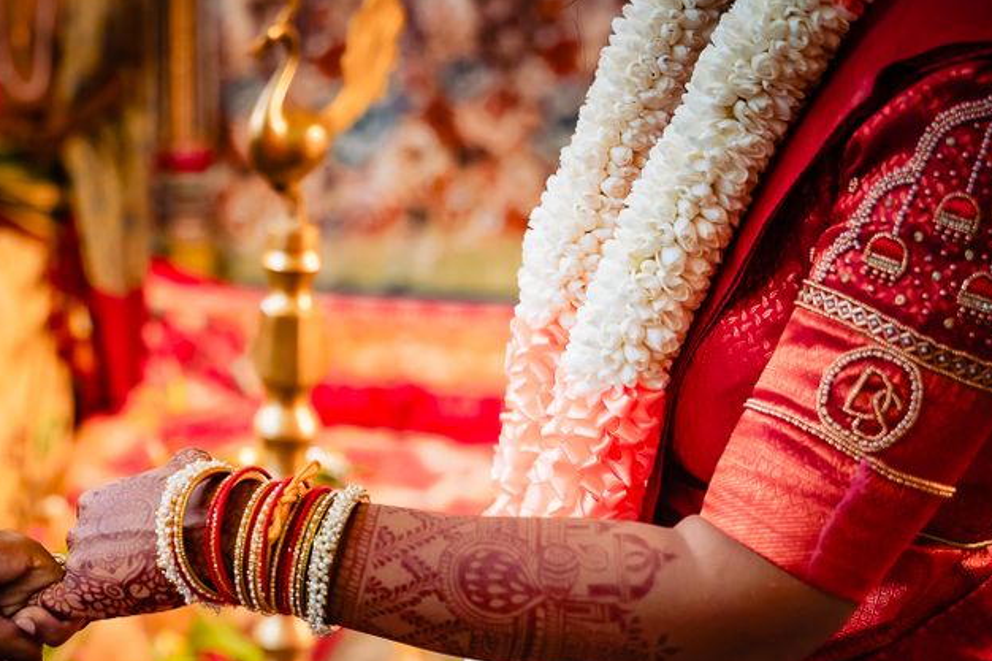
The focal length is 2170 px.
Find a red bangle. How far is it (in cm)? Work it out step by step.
Position in the image: (217, 527)
Endpoints: (213, 588), (235, 469)
Span in the image = sqrt((235 - 213)^2 + (588 - 469)^2) = 121 px
True span ≈ 5.9 cm
Distance = focal length * true span / span in the image = 2170 * 5.9 / 121 = 105.8 cm
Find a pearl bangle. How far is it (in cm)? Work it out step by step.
Position in the image: (328, 555)
Endpoints: (311, 628), (347, 487)
Span in the image = sqrt((347 - 311)^2 + (628 - 487)^2) = 146 px
True span ≈ 6.9 cm
Distance = focal length * true span / span in the image = 2170 * 6.9 / 146 = 102.6 cm
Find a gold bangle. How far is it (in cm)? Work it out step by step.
Position in the image: (243, 550)
Endpoints: (240, 606), (262, 484)
Span in the image = sqrt((262 - 240)^2 + (606 - 484)^2) = 124 px
True span ≈ 6.0 cm
Distance = focal length * true span / span in the image = 2170 * 6.0 / 124 = 105.0 cm
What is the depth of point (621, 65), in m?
1.154
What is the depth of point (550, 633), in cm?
101.2
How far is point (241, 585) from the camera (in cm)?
105.0
